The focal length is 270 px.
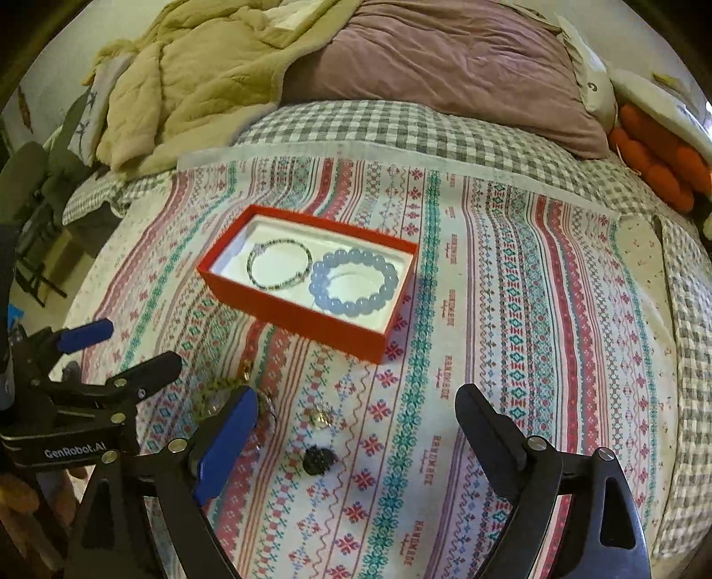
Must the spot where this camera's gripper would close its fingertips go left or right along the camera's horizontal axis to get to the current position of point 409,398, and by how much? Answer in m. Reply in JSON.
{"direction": "right", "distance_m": 0.040}

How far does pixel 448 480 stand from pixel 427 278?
0.188 meters

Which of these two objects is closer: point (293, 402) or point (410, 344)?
point (293, 402)

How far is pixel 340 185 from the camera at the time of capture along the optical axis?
0.350m

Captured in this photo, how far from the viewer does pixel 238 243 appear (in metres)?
0.247

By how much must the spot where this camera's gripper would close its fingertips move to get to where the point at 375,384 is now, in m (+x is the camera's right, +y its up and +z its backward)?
(0.013, -0.020, -0.084)

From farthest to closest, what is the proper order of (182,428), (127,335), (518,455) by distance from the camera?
(127,335) → (182,428) → (518,455)

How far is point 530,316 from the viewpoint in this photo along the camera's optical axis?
0.235 metres

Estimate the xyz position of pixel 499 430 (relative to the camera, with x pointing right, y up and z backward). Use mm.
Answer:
(47, -38, -75)

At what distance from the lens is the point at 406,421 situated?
0.648 feet

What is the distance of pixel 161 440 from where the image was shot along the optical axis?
183mm

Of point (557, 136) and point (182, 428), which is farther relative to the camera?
point (557, 136)

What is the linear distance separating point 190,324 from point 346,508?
8.72 inches

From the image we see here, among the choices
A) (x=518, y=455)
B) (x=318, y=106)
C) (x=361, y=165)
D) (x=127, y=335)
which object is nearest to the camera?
(x=518, y=455)

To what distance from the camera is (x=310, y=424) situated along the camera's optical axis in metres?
0.202

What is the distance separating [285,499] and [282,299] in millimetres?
152

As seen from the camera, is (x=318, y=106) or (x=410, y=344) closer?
(x=410, y=344)

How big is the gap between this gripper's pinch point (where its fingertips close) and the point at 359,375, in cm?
8.9

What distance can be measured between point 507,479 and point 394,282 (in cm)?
17.2

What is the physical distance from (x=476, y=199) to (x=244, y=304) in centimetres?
31.3

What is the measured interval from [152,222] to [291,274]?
1.174ft

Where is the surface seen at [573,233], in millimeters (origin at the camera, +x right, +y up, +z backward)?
(312, 115, -293)

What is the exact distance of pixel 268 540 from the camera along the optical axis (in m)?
0.149

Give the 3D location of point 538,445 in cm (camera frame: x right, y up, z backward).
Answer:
(5.7, -4.1, -6.5)

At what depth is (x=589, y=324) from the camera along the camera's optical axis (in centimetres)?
22.2

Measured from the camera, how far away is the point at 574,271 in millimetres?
255

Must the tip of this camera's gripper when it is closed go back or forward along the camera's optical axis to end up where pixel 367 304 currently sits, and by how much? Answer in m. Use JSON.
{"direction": "forward", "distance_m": 0.081}
